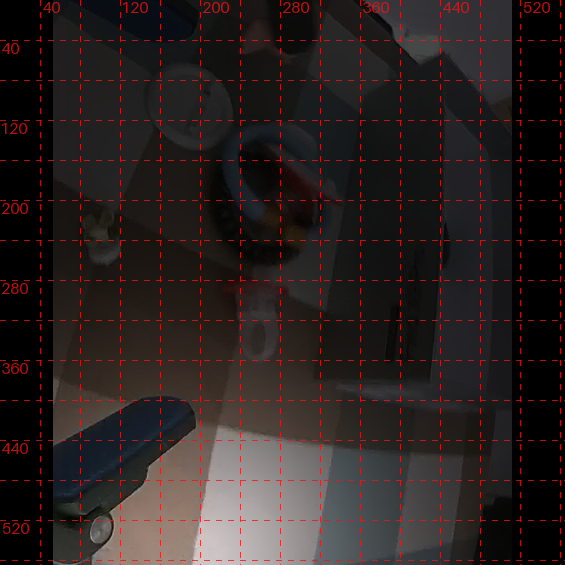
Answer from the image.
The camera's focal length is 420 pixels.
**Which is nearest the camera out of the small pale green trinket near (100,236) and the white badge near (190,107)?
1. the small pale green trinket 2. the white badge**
1

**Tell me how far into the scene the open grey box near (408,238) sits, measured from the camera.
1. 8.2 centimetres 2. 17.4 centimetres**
2

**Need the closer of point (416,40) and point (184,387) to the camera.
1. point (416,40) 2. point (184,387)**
2

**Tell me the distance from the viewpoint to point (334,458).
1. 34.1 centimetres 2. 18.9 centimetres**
2

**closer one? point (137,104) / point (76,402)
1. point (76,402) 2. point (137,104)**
1

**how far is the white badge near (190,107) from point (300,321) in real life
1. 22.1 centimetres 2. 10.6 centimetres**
2

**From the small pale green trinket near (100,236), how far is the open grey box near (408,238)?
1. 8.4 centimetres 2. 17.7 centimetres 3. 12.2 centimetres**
3

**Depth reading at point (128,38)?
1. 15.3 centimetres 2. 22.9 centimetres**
1

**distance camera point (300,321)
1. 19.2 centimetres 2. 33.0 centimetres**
1

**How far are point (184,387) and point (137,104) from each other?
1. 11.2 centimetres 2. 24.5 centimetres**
1

